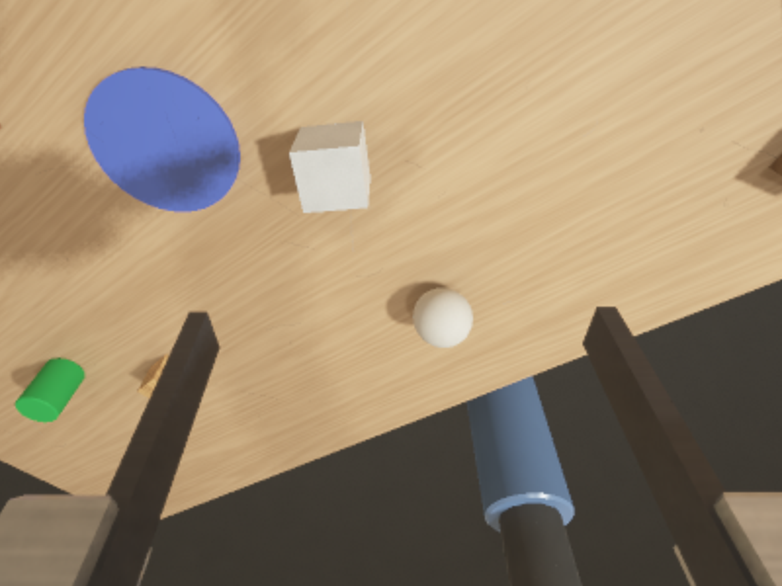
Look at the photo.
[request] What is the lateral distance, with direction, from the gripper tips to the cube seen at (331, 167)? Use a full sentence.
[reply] The left-right offset of the cube seen at (331, 167) with respect to the end effector is 2.7 cm to the left.
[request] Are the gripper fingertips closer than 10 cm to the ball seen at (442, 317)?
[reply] no
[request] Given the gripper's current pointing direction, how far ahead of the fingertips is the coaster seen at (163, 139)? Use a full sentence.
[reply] To be level with the coaster seen at (163, 139), the gripper must still advance 17.2 cm.
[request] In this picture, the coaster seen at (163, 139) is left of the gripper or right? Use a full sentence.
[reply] Aligning the TCP with the coaster seen at (163, 139) requires a shift to the left.
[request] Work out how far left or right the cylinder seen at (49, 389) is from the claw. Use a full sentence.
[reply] Compared with the fingertips, the cylinder seen at (49, 389) sits off to the side by 25.8 cm to the left.
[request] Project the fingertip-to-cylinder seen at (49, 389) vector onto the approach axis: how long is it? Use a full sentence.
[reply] The forward distance from the fingertips along the gripper's axis to the cylinder seen at (49, 389) is 14.3 cm.
